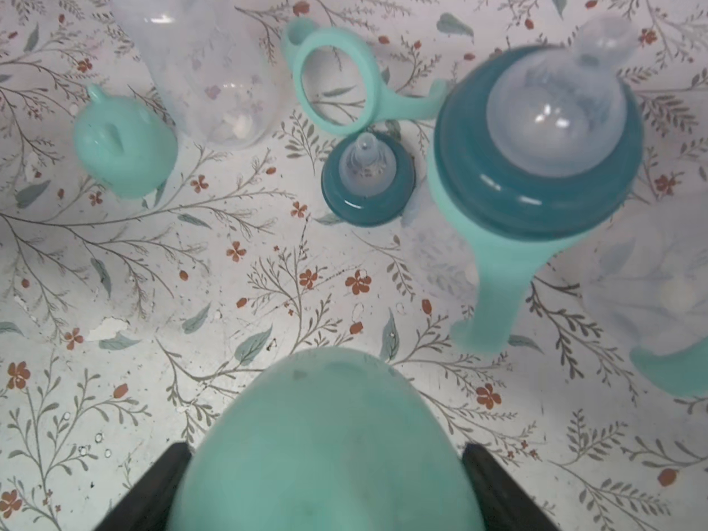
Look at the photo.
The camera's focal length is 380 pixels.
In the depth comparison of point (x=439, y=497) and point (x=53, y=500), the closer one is point (x=439, y=497).
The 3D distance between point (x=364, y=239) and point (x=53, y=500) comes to 26.6 centimeters.
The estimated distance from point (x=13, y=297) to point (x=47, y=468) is 12.2 centimeters.
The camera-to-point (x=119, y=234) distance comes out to 28.3 centimeters.
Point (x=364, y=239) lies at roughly 27.5 centimeters from the camera.
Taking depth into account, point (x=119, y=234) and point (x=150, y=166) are 5.8 centimeters apart.
